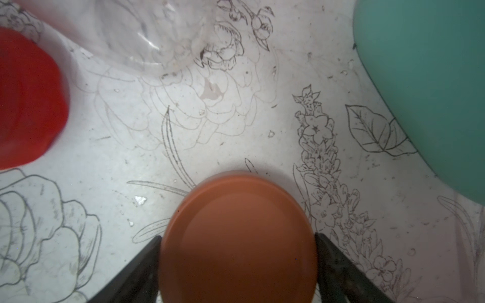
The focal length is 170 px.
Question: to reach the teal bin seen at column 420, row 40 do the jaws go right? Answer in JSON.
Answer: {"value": true}

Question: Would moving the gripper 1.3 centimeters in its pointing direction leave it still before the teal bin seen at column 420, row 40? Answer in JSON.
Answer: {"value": true}

